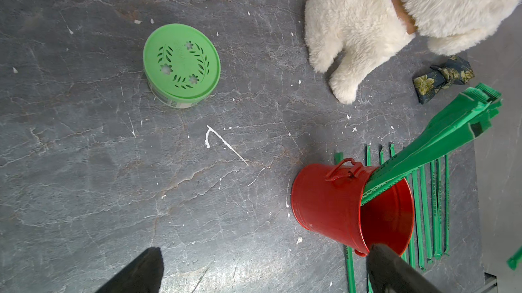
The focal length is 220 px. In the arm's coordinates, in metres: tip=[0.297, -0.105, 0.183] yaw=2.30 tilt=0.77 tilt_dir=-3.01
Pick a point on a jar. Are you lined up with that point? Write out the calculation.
Jar: at (181, 64)
Spot straight below the gripper: (194, 208)
Error right in the picture: about -0.027 m
Error up in the picture: about 0.129 m
Picture right, in the arm's axes = (cos(yaw), sin(yaw)) = (cos(2.30), sin(2.30)) = (-0.666, 0.746)
Picture up, in the arm's axes = (-sin(yaw), cos(yaw)) = (-0.746, -0.666)
Move = error right * picture right + error up * picture up = -0.027 * (-0.666, 0.746) + 0.129 * (-0.746, -0.666) = (-0.078, -0.106) m
Target = tip + move = (0.297, -0.105) + (-0.078, -0.106) = (0.219, -0.211) m
Length of the move = sqrt((-0.078)^2 + (-0.106)^2) = 0.132 m
Lined up (within 0.02 m)? 0.132 >= 0.02, so no
